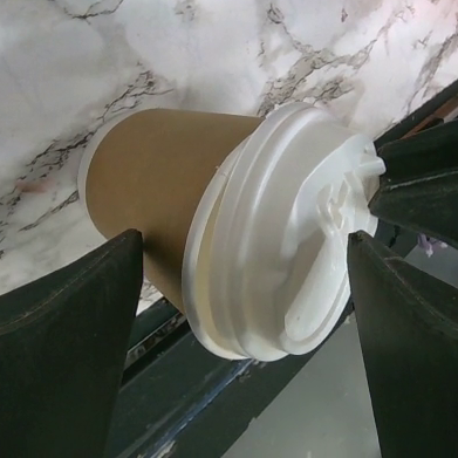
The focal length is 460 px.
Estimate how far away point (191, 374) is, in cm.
28.8
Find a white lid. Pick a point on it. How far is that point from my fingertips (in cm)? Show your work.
Where the fingertips would meet: at (244, 240), depth ≈ 14.9 cm
White lid: at (282, 203), depth ≈ 13.7 cm
Forward = object depth - fingertip depth = 13.7 - 14.9 = -1.2 cm
Right of the fingertips ≈ 1.2 cm
Down from the fingertips ≈ -1.3 cm
Distance = sqrt(forward^2 + right^2 + down^2) = sqrt((-1.2)^2 + 1.2^2 + (-1.3)^2) = 2.1 cm
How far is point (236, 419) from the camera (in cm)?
33.3
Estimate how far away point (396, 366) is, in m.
0.092
